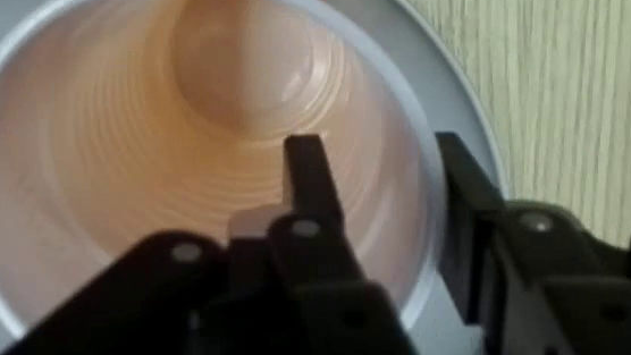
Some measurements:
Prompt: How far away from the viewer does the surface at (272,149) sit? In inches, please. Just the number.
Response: 10.3

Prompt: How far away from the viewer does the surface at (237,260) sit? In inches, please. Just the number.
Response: 5.1

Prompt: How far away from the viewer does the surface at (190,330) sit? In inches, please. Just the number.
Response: 4.7

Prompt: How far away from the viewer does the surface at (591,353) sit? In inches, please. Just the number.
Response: 3.9

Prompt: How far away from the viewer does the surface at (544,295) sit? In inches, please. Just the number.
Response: 4.3

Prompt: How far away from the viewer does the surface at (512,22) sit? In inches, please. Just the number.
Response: 11.1

